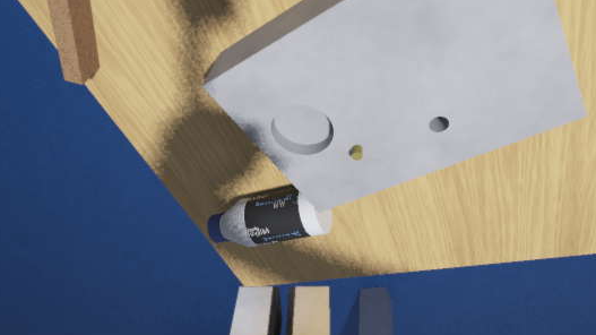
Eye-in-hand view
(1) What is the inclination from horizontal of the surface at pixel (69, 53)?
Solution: 1°
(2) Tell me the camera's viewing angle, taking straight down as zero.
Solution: 44°
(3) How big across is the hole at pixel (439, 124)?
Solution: 1.4 cm
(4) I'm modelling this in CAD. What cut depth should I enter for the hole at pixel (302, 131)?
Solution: 1.2 cm
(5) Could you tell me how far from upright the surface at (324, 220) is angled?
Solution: 1°
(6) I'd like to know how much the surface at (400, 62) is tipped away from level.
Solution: 0°
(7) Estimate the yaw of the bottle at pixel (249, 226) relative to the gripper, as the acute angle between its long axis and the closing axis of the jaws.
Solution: 21°
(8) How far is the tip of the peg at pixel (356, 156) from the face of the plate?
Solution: 0.9 cm
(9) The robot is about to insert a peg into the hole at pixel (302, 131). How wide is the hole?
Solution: 4.6 cm
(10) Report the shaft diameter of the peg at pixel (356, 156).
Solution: 0.8 cm
